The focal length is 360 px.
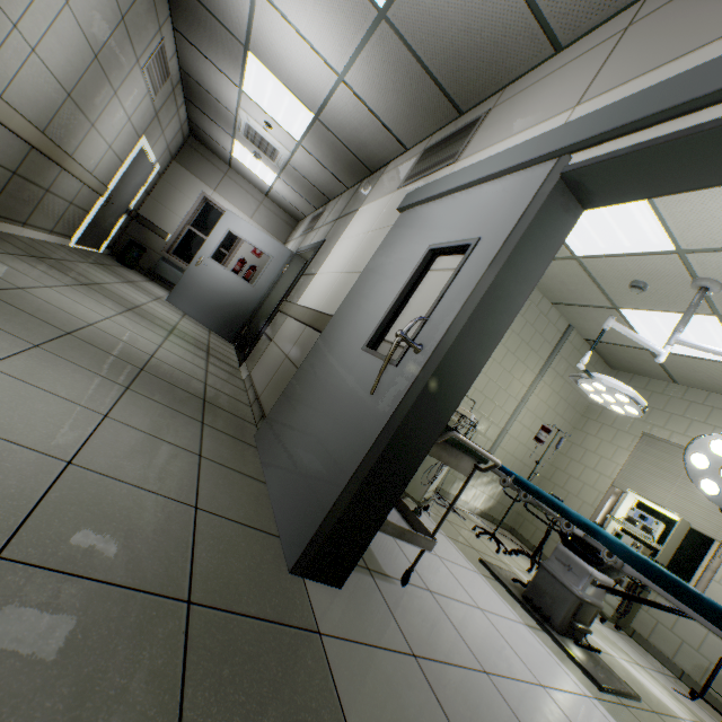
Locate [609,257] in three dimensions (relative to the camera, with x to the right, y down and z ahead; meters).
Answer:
(2.58, -1.07, 3.75)

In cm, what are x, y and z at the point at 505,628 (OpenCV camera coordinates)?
(94, 175, 235)

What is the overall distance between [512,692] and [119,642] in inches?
70.7

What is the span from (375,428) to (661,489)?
529 cm

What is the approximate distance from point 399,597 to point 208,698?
4.07 ft

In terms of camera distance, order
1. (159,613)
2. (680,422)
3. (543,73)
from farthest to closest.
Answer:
(680,422) → (543,73) → (159,613)

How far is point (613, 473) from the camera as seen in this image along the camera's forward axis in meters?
5.38

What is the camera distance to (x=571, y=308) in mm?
5148

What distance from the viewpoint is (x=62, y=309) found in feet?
9.39

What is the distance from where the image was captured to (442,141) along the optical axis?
129 inches

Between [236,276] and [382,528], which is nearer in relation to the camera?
[382,528]

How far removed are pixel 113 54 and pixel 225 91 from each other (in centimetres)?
176

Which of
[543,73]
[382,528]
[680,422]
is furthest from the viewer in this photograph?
[680,422]

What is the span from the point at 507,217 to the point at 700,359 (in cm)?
450

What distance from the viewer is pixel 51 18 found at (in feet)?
9.64

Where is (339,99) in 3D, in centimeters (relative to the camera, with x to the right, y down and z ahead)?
(-25, -291, 403)

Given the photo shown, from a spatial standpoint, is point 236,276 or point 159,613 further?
point 236,276

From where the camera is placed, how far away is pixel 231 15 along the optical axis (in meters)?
3.82

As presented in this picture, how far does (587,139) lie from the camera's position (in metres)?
1.41

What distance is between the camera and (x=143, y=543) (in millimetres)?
1209

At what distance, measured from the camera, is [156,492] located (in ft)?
4.89

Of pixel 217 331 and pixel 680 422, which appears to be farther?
pixel 217 331

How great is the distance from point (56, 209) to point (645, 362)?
28.1ft
